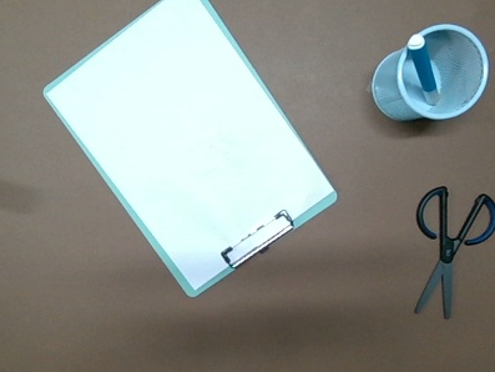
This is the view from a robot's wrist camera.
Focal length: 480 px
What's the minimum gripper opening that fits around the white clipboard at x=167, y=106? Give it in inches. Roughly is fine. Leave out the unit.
9
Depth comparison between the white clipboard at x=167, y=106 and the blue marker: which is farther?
white clipboard
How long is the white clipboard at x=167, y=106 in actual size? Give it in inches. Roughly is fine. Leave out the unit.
12
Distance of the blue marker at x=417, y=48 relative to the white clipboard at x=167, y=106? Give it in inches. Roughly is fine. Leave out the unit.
11
